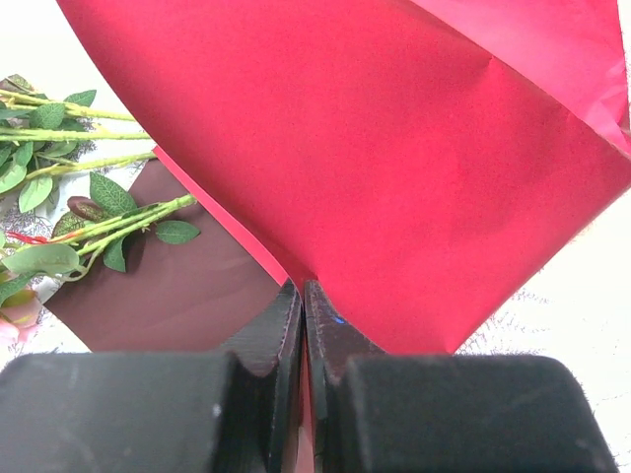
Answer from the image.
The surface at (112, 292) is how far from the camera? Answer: I'd say 11.2 in.
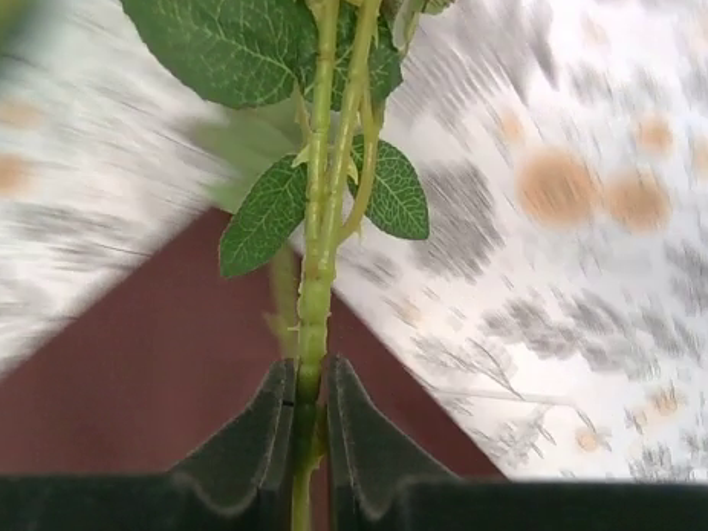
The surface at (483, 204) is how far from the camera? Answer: I'd say 12.9 in.
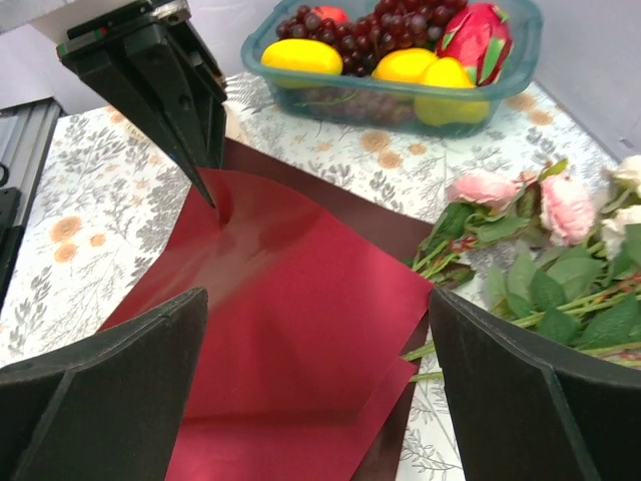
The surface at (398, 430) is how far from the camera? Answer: I'd say 12.1 in.
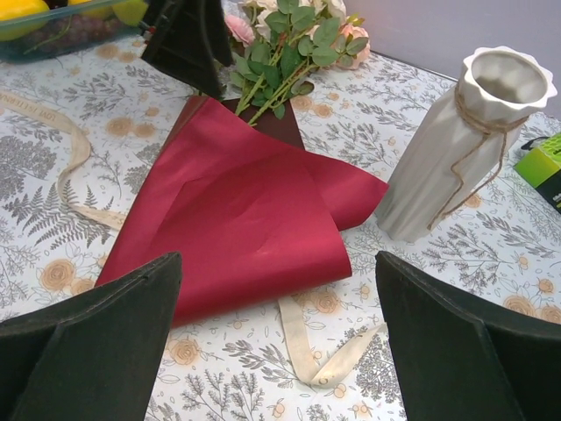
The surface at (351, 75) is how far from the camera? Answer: I'd say 23.7 in.
